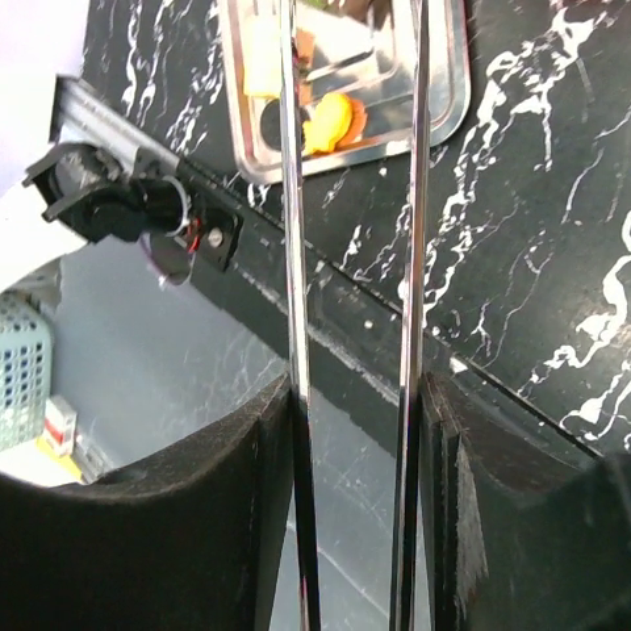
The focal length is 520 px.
> Would moving the gripper 19 cm in its pointing direction leave it still before the silver tray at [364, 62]? Reply YES or NO.
YES.
